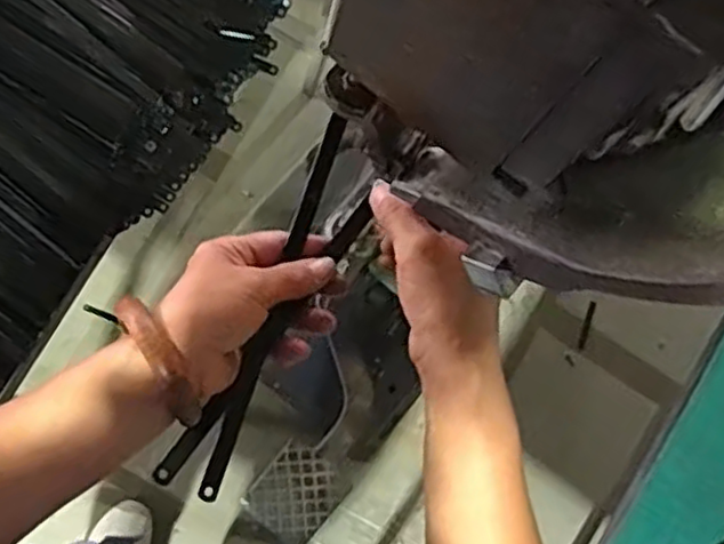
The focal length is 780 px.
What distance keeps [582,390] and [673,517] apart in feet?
3.069

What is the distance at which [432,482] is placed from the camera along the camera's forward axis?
0.423 m

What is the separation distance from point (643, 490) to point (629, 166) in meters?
0.491

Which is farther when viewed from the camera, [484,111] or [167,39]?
[167,39]

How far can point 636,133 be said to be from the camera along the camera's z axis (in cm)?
25.6

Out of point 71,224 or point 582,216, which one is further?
point 71,224

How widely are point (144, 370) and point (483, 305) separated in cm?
18.1

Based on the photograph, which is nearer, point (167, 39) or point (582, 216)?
point (582, 216)

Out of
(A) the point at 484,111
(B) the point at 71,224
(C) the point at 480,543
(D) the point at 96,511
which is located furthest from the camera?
(D) the point at 96,511

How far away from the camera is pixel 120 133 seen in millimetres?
739

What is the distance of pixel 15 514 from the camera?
377 mm

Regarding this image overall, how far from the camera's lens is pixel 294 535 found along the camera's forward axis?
131.1cm

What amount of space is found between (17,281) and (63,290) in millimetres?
45

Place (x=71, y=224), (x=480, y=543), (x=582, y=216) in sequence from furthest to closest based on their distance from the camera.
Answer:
(x=71, y=224) > (x=480, y=543) > (x=582, y=216)

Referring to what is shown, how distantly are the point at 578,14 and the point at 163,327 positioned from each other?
0.864 ft

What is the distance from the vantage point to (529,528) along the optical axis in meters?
0.410

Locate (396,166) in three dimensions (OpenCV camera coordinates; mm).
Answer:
(17, -55, 417)

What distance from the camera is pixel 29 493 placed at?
0.372 meters

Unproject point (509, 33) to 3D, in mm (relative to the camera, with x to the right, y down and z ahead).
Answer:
(42, -69, 236)

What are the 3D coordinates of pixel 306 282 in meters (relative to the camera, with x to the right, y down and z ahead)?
(-0.034, 0.007, 0.457)

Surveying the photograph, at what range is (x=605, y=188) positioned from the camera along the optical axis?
1.026 ft

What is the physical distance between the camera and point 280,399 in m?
1.447

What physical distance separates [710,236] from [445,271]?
0.158 metres
